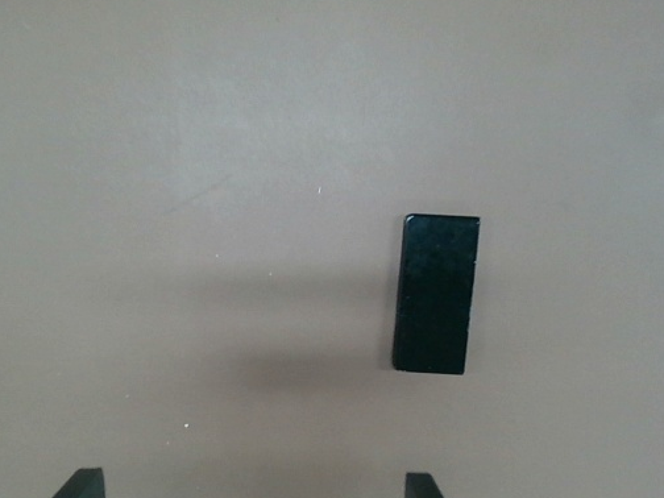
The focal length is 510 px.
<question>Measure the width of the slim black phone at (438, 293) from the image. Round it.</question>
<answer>7 cm.</answer>
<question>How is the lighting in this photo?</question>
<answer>The lighting is soft and rather dim, with a brighter patch near the top and faint shadows on the surface.</answer>
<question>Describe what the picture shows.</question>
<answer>A dark rectangular block lies on a plain greyish-brown surface, with the tips of two dark gripper fingers visible at the bottom edge.</answer>
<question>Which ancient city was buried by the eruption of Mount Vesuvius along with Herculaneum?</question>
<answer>Pompeii</answer>
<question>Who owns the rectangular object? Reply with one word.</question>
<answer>Unknown</answer>
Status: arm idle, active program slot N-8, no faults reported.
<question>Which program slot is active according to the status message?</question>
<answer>The active program slot is N-8.</answer>
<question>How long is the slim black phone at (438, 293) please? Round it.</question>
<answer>16 cm.</answer>
